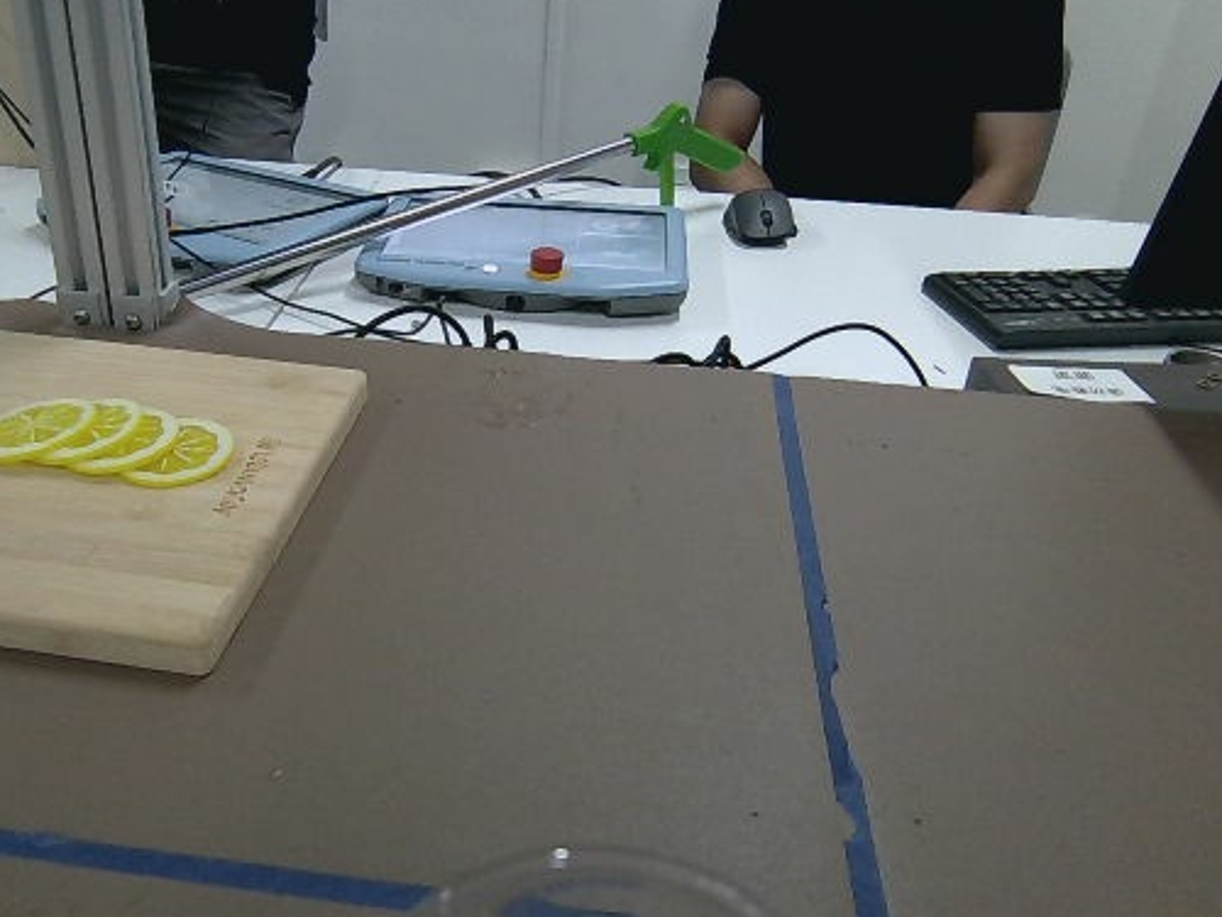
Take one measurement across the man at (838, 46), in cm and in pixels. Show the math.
True size ≈ 46.4 cm
Opposite edges: (713, 38), (1062, 63)
Size in pixels = √((1062 − 713)² + (63 − 38)²) = 350 px
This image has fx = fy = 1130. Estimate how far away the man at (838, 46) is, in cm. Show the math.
Depth = focal length × true size ÷ size in pixels = 1130 × 46.4 ÷ 350 = 149.8 cm
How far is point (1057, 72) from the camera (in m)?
1.471
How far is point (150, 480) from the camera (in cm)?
51.2
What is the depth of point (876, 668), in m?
0.452
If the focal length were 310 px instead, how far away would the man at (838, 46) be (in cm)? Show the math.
Depth = focal length × true size ÷ size in pixels = 310 × 46.4 ÷ 350 = 41.1 cm
